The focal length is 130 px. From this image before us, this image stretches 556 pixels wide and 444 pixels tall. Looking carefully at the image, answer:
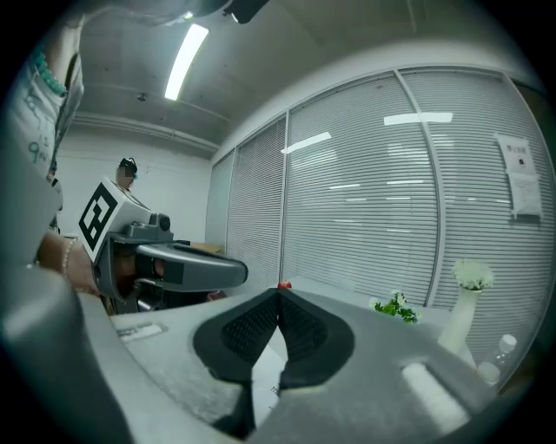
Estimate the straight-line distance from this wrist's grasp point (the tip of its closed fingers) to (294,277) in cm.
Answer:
97.9

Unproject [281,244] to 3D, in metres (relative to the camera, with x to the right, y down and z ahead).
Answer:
(0.018, 0.203, 1.158)

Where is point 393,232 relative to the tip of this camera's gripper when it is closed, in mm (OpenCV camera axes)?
(664, 7, 500)

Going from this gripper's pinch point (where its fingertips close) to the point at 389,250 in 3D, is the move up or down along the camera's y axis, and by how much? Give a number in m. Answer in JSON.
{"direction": "down", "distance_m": 0.108}

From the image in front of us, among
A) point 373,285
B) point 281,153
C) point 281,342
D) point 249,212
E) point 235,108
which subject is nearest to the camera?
point 281,342

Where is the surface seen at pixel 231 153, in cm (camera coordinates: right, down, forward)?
(-85.2, -124.7, 211.2)

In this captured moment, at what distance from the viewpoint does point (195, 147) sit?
2.607 m

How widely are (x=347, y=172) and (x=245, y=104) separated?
8.528 feet

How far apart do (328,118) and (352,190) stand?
2.302 feet

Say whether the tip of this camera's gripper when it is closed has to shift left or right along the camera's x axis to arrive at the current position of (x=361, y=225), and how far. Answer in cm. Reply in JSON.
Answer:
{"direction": "right", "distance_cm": 52.5}

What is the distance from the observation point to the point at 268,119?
4.817 ft

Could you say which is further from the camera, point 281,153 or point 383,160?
point 281,153

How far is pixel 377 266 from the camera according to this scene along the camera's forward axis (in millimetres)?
651

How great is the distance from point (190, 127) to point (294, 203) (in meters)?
3.204

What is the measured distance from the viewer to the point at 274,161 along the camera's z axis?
1.318m

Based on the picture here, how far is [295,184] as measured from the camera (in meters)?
1.119

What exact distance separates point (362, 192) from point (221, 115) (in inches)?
111.33

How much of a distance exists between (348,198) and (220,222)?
199.5 centimetres

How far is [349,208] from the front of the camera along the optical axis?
0.799 m

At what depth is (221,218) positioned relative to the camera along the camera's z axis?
2095 millimetres

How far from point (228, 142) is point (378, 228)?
9.220 ft

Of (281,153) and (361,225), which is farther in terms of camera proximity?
(281,153)

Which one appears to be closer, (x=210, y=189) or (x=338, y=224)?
(x=338, y=224)

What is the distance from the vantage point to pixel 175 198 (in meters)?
2.330

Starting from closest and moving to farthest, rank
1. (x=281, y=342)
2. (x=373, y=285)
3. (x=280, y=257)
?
(x=281, y=342) < (x=373, y=285) < (x=280, y=257)

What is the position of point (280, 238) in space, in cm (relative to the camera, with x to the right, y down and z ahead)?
(1.0, 14.9, 116.3)

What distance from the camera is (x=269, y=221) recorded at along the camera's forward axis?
1.292 metres
